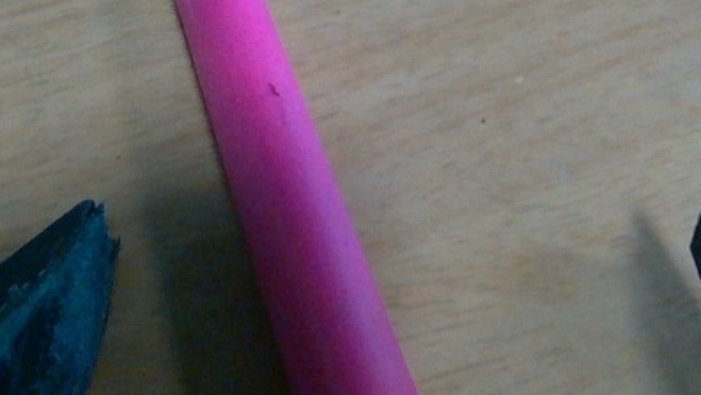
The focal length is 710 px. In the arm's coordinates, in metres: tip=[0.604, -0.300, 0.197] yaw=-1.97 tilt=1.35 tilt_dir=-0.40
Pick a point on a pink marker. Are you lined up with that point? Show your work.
Pink marker: at (294, 227)
Going straight down, the gripper lands at: (381, 274)
Offset right in the picture ≈ -0.014 m
Offset up in the picture ≈ -0.001 m
Picture right, in the arm's axes = (cos(yaw), sin(yaw)) = (cos(-1.97), sin(-1.97)) = (-0.389, -0.921)
Picture up, in the arm's axes = (-sin(yaw), cos(yaw)) = (0.921, -0.389)
Move = offset right × picture right + offset up × picture up = -0.014 × (-0.389, -0.921) + (-0.001) × (0.921, -0.389) = (0.005, 0.013) m
Goal = tip + move = (0.604, -0.300) + (0.005, 0.013) = (0.609, -0.287) m
Length of the move = √(0.005² + 0.013²) = 0.014 m
Lined up (within 0.02 m)? 0.014 < 0.02, so yes
